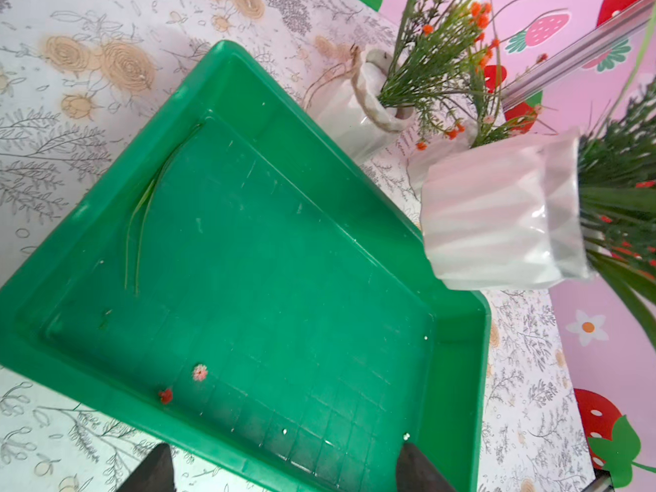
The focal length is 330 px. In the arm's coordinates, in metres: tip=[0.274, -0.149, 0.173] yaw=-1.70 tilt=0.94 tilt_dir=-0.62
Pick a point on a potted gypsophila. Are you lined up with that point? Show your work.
Potted gypsophila: at (408, 84)
Going straight down, the gripper lands at: (185, 424)
Gap right in the image ≈ 0.167 m
Gap up in the image ≈ 0.264 m
Image right, in the arm's axes = (cos(yaw), sin(yaw)) = (cos(-1.70), sin(-1.70)) = (-0.129, -0.992)
Image up, in the arm's axes = (-sin(yaw), cos(yaw)) = (0.992, -0.129)
Move = gap right × image right + gap up × image up = 0.167 × (-0.129, -0.992) + 0.264 × (0.992, -0.129) = (0.240, -0.200) m
Target = tip + move = (0.274, -0.149) + (0.240, -0.200) = (0.514, -0.349) m
Distance to move = √(0.240² + (-0.200)²) = 0.312 m
Lined up (within 0.02 m)? 0.312 ≥ 0.02, so no
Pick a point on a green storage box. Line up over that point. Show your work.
Green storage box: at (259, 271)
Going straight down, the gripper lands at: (185, 424)
Gap right in the image ≈ 0.069 m
Gap up in the image ≈ 0.104 m
Image right, in the arm's axes = (cos(yaw), sin(yaw)) = (cos(-1.70), sin(-1.70)) = (-0.129, -0.992)
Image up, in the arm's axes = (-sin(yaw), cos(yaw)) = (0.992, -0.129)
Move = gap right × image right + gap up × image up = 0.069 × (-0.129, -0.992) + 0.104 × (0.992, -0.129) = (0.094, -0.082) m
Target = tip + move = (0.274, -0.149) + (0.094, -0.082) = (0.368, -0.231) m
Distance to move = √(0.094² + (-0.082)²) = 0.125 m
Lined up before the move (within 0.02 m)? 0.125 ≥ 0.02, so no
